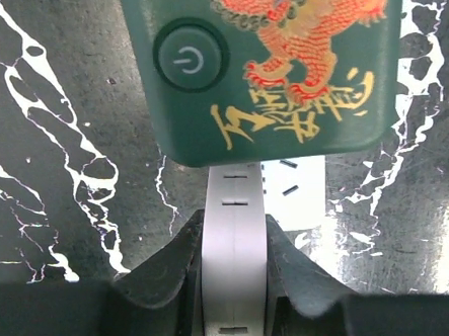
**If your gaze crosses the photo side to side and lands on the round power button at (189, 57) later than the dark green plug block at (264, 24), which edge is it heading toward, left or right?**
left

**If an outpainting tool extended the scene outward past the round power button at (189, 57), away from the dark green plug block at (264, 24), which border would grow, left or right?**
left

